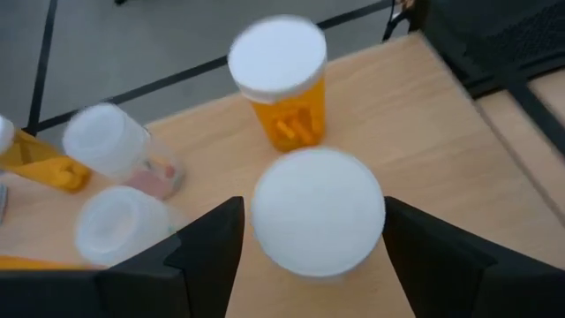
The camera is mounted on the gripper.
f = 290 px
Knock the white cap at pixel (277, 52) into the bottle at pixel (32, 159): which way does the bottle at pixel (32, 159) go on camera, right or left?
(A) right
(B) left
(B) left
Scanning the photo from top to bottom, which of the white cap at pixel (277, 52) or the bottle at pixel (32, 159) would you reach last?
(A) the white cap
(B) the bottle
(B) the bottle
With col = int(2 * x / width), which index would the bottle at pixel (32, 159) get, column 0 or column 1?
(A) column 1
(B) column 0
(B) column 0
